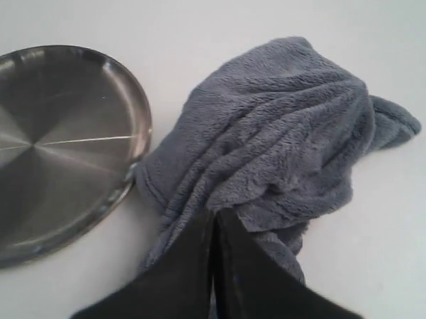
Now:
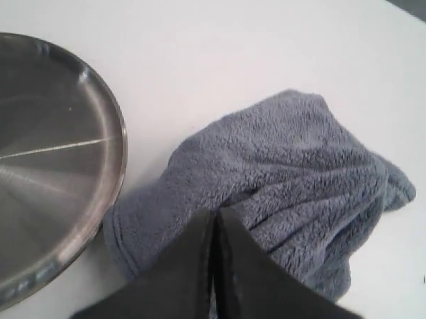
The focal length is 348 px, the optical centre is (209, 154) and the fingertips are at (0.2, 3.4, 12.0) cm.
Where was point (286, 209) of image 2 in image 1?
[274, 120]
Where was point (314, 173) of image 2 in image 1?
[297, 91]
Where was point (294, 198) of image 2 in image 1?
[280, 110]
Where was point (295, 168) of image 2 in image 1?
[282, 91]
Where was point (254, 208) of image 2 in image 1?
[248, 122]
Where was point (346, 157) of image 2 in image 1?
[326, 77]
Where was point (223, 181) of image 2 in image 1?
[223, 110]
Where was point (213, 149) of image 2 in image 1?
[213, 89]
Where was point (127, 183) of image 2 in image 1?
[153, 144]
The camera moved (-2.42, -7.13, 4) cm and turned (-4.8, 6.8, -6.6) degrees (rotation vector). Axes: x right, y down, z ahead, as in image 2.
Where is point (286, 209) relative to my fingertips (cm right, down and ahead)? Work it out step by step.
Match in image 1: (274, 120)
Lens distortion: small
Without the rotation = (274, 120) rotated by (4.8, -6.8, 6.6) degrees = (238, 96)
Parallax in y = 96 - 209 = -113 px
Pixels from centre = 96 - 154 = -58 px
Depth = (focal length * move down - pixels from centre * move ahead) / parallax = (348 * (-7.13) - (-58) * 4) / (-113) = (-2481.24 - (-232)) / (-113) = -2249.24 / (-113) = 19.9 cm
Right of the camera = (x - centre x) * depth / focal length = (286 - 209) * 19.9 / 348 = 4.4 cm
Down from the camera = (y - centre y) * depth / focal length = (209 - 154) * 19.9 / 348 = 3.1 cm
Offset = (right, down, depth) - fingertips = (4.4, 3.1, 19.9) - (0.2, 3.4, 12.0) = (4.2, -0.3, 7.9) cm
Is that point where the fingertips would close? no
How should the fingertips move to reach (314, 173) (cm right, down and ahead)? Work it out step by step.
Match in image 1: (297, 91)
Lens distortion: small
Without the rotation = (297, 91) rotated by (4.8, -6.8, 6.6) degrees = (264, 70)
Parallax in y = 70 - 173 = -103 px
Pixels from centre = 70 - 154 = -84 px
Depth = (focal length * move down - pixels from centre * move ahead) / parallax = (348 * (-7.13) - (-84) * 4) / (-103) = (-2481.24 - (-336)) / (-103) = -2145.24 / (-103) = 20.8 cm
Right of the camera = (x - centre x) * depth / focal length = (314 - 209) * 20.8 / 348 = 6.3 cm
Down from the camera = (y - centre y) * depth / focal length = (173 - 154) * 20.8 / 348 = 1.1 cm
Offset = (right, down, depth) - fingertips = (6.3, 1.1, 20.8) - (0.2, 3.4, 12.0) = (6.1, -2.3, 8.8) cm
Is that point where the fingertips would close? no
